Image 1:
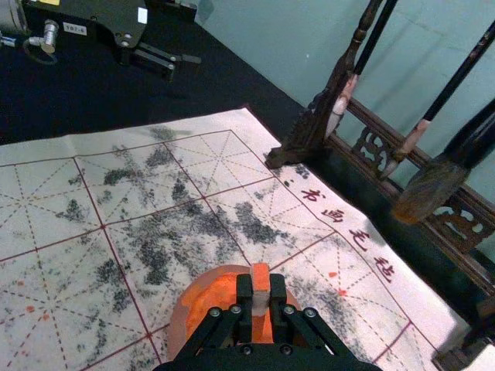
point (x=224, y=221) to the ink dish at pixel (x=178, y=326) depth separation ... 95 mm.
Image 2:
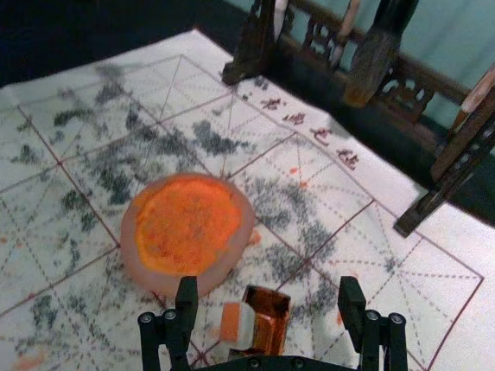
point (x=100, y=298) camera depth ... 228 mm.
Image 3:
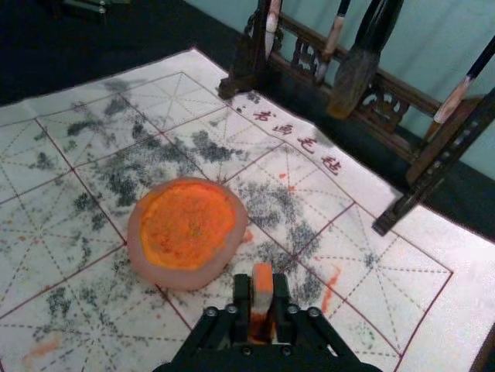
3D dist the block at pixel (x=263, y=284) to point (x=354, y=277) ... 132 mm.
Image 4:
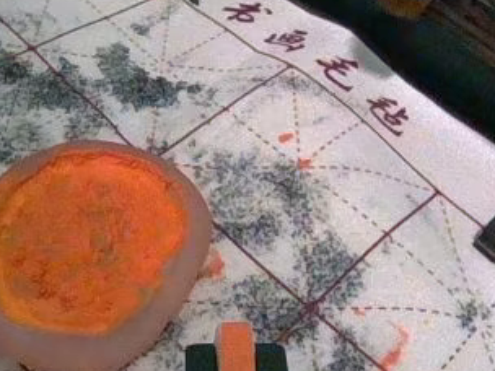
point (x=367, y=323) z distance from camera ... 258 mm.
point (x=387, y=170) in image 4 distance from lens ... 310 mm.
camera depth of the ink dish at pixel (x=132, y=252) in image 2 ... 235 mm.
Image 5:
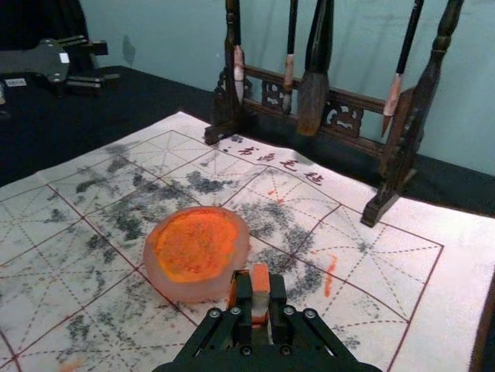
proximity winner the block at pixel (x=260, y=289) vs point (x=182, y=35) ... The block at pixel (x=260, y=289).
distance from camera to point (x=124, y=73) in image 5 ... 767 mm.
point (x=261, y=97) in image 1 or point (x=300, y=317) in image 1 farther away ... Point (x=261, y=97) in image 1.
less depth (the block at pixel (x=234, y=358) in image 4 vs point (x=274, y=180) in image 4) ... The block at pixel (x=234, y=358) in image 4.
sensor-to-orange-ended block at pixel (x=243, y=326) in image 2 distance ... 159 mm.
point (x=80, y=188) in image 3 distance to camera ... 281 mm.
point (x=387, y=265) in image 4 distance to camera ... 274 mm.
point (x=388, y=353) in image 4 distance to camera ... 252 mm.
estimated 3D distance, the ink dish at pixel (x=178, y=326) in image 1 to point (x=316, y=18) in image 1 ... 466 mm.
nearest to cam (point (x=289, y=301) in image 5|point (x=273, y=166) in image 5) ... Point (x=289, y=301) in image 5.
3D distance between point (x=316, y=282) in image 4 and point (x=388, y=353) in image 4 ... 39 mm.
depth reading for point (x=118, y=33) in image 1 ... 264 mm.
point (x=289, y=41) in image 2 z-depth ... 360 mm.
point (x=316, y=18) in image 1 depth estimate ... 466 mm.
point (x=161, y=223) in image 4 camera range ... 260 mm.
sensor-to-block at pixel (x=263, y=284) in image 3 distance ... 144 mm.
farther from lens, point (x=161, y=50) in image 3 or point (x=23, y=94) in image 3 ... Point (x=161, y=50) in image 3.
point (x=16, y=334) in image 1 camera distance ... 192 mm.
